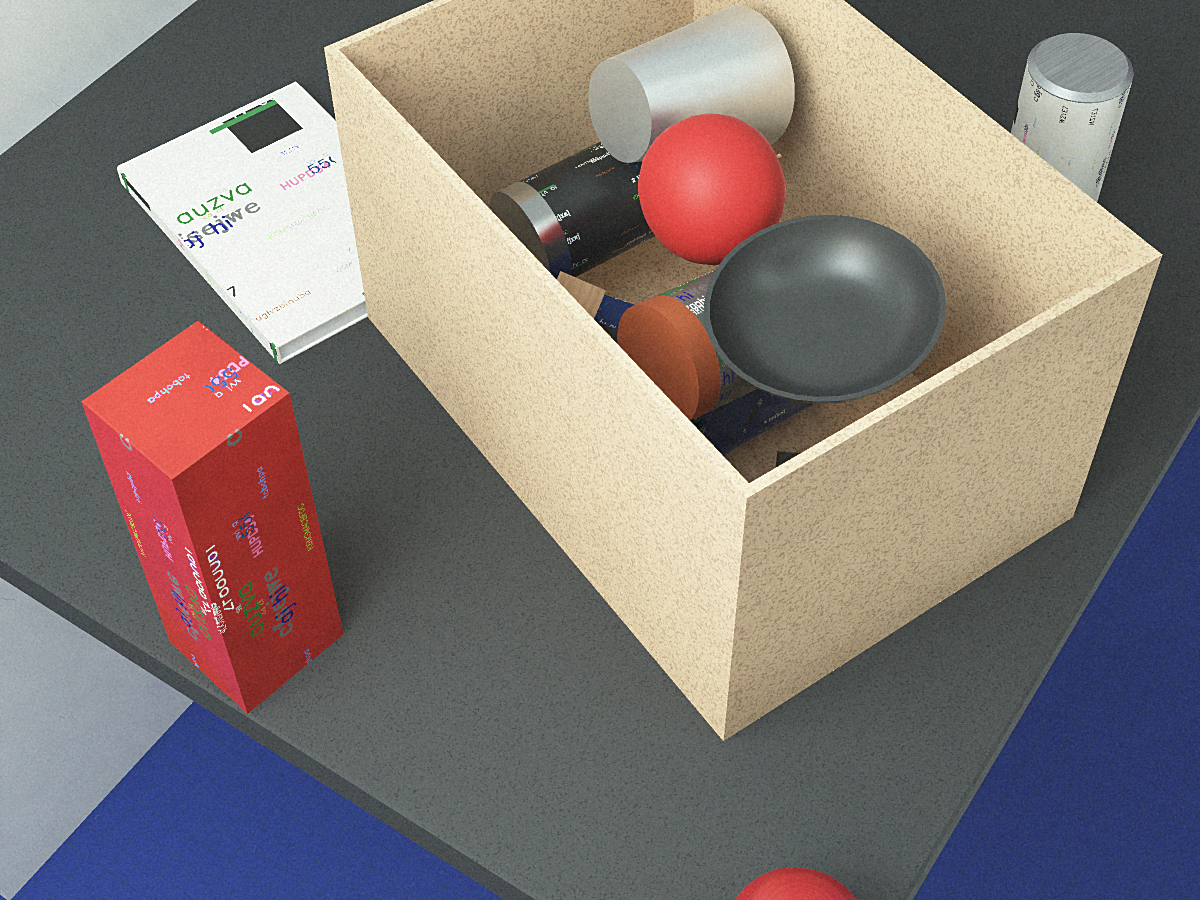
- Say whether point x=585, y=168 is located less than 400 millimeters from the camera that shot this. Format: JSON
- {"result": false}
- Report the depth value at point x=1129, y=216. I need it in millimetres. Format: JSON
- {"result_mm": 1211}
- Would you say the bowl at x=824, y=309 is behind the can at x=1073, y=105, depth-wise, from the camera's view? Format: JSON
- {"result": false}
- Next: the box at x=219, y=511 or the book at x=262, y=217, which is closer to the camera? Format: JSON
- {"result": "box"}
